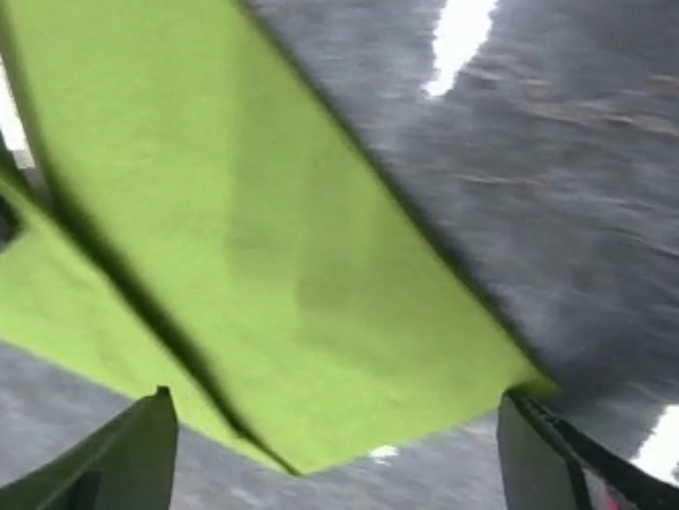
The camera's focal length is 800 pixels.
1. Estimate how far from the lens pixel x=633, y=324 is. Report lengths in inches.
Approximately 4.9 inches.
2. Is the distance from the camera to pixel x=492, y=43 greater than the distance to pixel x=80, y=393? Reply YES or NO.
NO.
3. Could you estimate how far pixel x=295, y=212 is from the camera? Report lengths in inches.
Approximately 5.9 inches.
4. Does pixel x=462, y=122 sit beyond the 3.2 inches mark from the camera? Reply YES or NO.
YES.
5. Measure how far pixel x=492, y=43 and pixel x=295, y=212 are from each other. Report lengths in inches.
Approximately 2.1 inches.
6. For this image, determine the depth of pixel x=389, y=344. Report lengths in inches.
Approximately 6.1 inches.
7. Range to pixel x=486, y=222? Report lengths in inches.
Approximately 5.1 inches.
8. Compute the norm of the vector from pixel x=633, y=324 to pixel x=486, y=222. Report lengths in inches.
Approximately 1.1 inches.
